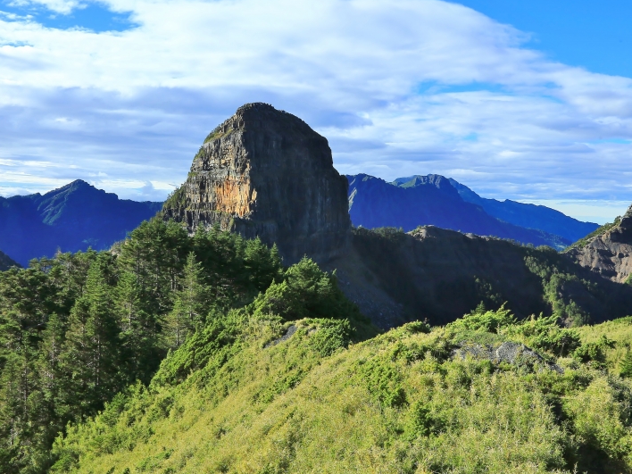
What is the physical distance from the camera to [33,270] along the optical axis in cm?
5512

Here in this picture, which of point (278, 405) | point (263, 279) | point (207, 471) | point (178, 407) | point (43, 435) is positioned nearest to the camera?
point (207, 471)

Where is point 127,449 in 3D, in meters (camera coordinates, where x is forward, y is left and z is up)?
(28.06, 10.38, -11.82)

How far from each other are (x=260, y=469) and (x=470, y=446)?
664 centimetres

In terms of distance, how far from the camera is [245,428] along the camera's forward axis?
20.2 m

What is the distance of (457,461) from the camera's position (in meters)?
11.8

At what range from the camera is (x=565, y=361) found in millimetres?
15822

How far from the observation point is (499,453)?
1132cm

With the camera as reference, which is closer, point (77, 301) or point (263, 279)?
point (77, 301)

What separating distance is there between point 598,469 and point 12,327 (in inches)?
2042

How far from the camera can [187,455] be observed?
20.8 m

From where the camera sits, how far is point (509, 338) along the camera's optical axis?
736 inches

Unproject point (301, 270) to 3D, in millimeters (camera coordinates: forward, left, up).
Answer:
(41377, 1153, -2942)

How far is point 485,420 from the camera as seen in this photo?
13.0 meters

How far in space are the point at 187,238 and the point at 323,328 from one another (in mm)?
30639

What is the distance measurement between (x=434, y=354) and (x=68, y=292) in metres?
47.7

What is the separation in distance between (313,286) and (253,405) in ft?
57.9

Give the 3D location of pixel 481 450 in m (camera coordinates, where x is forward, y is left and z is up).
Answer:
(11.75, -4.15, -5.33)

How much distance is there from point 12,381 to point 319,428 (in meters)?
38.5

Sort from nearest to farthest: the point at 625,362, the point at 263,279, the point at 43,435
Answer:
the point at 625,362 < the point at 43,435 < the point at 263,279

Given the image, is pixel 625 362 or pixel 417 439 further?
pixel 625 362

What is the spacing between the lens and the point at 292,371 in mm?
24701

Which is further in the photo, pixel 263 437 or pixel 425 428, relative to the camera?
pixel 263 437
